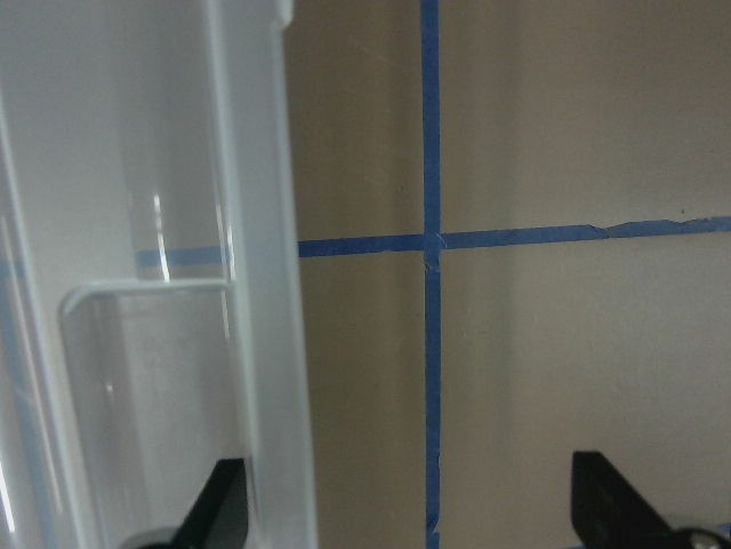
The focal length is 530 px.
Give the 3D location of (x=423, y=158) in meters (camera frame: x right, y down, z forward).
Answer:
(0.032, -0.067, 0.307)

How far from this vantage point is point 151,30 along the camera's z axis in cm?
27.2

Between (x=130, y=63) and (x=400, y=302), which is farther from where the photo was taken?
(x=400, y=302)

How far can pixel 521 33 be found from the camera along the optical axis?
11.75 inches

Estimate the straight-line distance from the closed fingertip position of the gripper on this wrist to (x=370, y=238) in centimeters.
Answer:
17.2

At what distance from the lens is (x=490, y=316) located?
1.097 ft

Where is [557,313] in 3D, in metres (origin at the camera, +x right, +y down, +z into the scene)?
(0.122, 0.025, 0.340)

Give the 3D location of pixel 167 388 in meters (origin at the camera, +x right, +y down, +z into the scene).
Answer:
(-0.119, 0.068, 0.316)

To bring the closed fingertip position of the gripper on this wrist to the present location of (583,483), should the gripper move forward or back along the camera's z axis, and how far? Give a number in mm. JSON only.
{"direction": "back", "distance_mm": 22}

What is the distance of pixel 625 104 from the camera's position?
0.315 metres

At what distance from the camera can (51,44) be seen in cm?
26.7

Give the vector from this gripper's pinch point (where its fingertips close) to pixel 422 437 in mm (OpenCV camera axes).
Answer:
(24, 49, 187)

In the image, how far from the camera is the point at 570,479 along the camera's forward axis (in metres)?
0.370

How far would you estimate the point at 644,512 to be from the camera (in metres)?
0.112

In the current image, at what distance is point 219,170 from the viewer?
0.293 metres

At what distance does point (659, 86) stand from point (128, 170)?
31.0 centimetres

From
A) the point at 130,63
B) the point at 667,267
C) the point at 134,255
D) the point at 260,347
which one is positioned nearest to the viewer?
the point at 130,63

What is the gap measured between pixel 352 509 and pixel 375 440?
0.051m

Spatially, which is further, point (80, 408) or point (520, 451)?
point (520, 451)

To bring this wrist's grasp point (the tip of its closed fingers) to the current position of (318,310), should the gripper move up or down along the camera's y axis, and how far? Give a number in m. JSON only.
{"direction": "up", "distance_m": 0.036}

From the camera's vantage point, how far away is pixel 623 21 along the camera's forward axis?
304 millimetres

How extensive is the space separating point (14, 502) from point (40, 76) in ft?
0.815

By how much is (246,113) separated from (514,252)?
0.177m

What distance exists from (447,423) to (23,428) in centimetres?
25.6

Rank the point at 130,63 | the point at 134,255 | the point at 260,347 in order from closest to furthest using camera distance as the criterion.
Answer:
the point at 130,63 < the point at 134,255 < the point at 260,347

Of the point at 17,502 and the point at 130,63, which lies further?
the point at 17,502

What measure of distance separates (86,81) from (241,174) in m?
0.090
